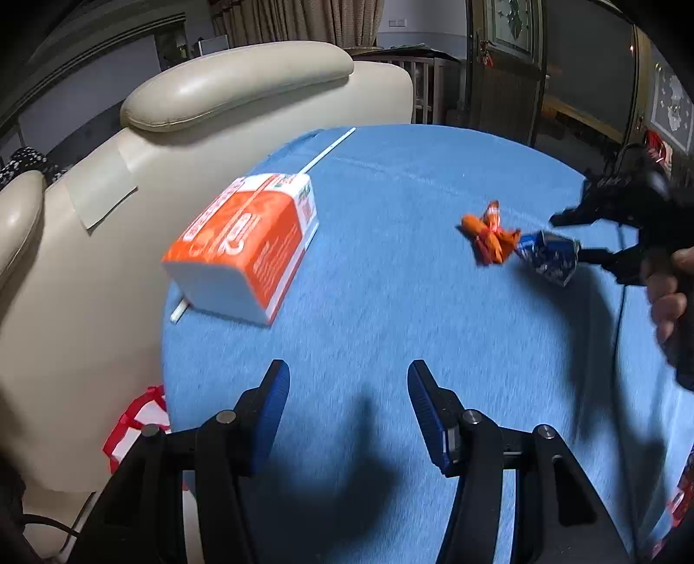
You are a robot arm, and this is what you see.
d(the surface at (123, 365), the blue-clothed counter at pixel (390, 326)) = 20.2 in
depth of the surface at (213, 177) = 15.5 in
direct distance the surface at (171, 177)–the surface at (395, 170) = 14.4 in
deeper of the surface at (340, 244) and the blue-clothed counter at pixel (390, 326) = the surface at (340, 244)
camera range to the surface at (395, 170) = 15.2 in
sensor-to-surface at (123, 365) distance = 14.7 in
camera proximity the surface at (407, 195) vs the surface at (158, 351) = the surface at (407, 195)
